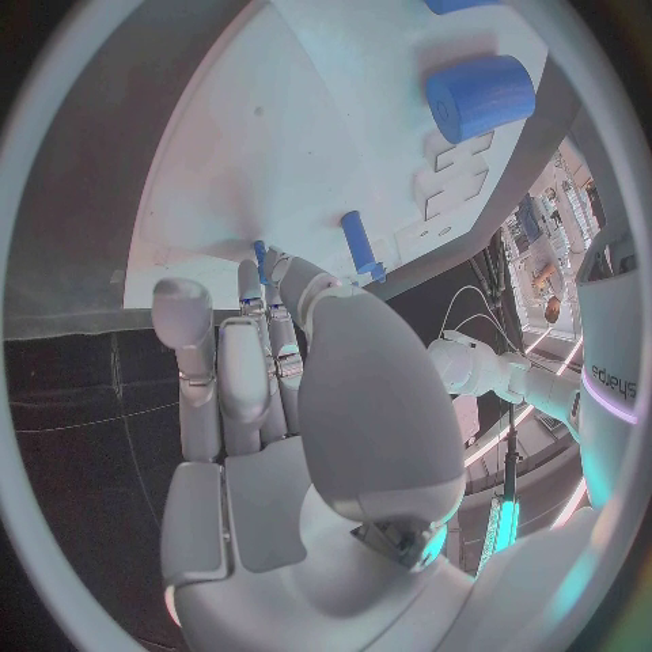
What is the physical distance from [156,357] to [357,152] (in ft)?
2.601

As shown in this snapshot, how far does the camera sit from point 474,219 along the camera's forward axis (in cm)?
23.2

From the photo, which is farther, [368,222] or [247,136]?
[368,222]

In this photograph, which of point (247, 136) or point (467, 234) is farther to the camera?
point (467, 234)

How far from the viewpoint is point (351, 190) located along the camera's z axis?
128 millimetres

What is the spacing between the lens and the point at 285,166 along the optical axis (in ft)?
0.302

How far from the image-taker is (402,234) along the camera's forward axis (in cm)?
21.2

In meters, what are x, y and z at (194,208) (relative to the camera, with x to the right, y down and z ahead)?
(-0.077, -0.058, 0.089)

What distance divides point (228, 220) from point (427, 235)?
0.848 ft

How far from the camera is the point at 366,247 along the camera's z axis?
0.431 ft

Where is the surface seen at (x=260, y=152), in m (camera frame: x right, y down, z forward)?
(-0.032, -0.074, 0.078)

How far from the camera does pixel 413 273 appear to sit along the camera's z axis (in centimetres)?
46.7

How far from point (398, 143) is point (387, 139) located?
11 millimetres

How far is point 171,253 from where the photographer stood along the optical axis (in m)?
0.108

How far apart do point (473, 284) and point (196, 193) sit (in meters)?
0.886

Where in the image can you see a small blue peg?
[260, 257]

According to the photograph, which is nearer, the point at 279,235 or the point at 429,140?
the point at 429,140

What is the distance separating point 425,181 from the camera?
121mm
